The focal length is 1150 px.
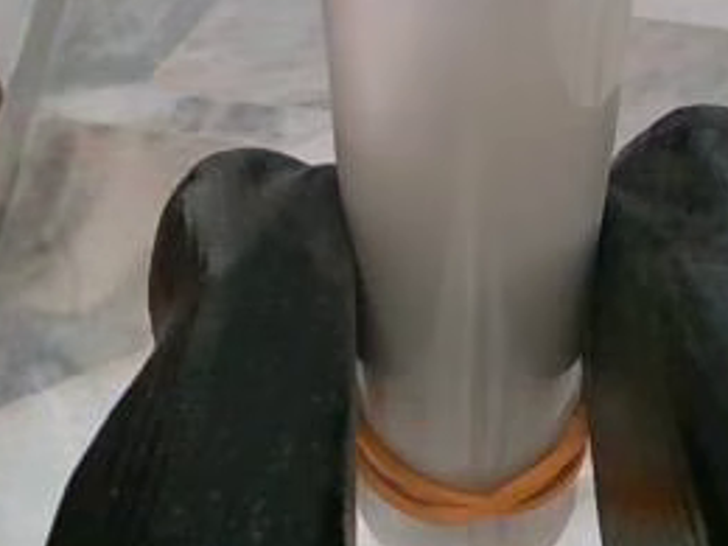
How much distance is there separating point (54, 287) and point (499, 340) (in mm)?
1151

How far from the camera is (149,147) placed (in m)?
1.35

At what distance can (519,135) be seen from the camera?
0.264 ft

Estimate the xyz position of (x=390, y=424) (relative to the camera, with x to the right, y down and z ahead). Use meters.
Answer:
(0.002, 0.012, 0.095)

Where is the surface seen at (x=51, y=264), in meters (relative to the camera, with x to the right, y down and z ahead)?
(-0.329, -0.010, 1.218)

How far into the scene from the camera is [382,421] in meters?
0.10

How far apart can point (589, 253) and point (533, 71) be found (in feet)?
0.07

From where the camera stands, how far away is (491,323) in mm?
88

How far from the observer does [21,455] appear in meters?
1.04

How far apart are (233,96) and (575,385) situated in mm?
1343

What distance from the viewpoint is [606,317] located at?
96mm

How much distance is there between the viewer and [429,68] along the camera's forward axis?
7.7 centimetres

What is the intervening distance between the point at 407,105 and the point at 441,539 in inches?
1.80

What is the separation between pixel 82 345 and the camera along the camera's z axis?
1.13m

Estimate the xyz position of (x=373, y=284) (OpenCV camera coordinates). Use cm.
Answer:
(0.1, 0.1, 8.5)

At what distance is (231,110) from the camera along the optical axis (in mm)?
1396
